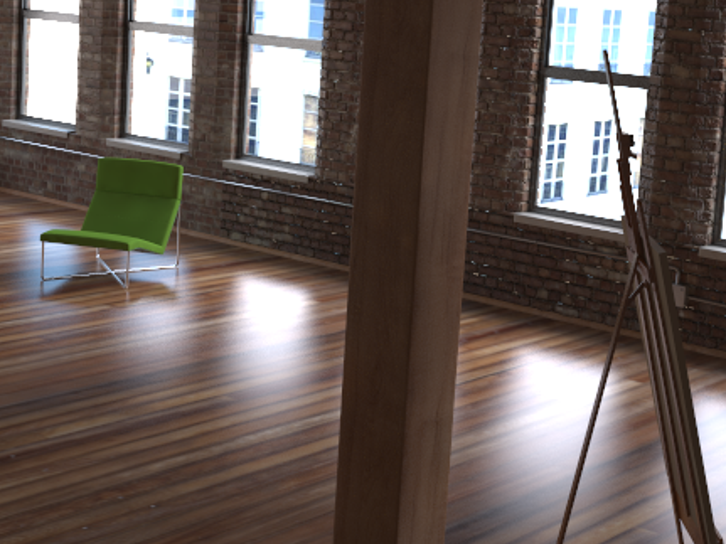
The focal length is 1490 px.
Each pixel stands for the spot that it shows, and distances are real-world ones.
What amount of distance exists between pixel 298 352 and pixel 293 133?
3350 mm

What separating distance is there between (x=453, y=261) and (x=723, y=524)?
2245 millimetres

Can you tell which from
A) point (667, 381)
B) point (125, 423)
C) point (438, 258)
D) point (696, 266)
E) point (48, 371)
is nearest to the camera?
point (667, 381)

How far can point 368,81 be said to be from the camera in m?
5.10

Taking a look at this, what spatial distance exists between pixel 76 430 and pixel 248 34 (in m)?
5.57

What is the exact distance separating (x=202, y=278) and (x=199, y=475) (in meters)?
4.26

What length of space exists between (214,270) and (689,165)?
148 inches

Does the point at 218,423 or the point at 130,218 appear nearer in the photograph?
the point at 218,423

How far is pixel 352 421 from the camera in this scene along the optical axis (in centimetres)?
532

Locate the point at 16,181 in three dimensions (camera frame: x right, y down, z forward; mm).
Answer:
(-3275, -867, 14235)

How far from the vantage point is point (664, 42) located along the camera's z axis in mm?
9639

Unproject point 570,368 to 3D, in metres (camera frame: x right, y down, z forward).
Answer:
(1.27, 0.59, 9.16)

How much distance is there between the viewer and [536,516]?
664 centimetres

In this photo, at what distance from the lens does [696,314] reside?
9722mm

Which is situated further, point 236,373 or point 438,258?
point 236,373

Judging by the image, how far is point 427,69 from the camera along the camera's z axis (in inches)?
194

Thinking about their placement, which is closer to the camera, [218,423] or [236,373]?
[218,423]

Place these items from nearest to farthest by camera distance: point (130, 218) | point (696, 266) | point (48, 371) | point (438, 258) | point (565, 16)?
point (438, 258), point (48, 371), point (696, 266), point (565, 16), point (130, 218)

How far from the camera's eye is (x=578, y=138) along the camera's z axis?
34.0 feet

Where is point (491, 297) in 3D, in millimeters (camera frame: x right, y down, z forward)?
(928, 180, 10787)

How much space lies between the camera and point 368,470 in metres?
5.30

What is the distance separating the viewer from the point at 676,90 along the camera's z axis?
31.6 ft

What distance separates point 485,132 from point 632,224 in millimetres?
6026
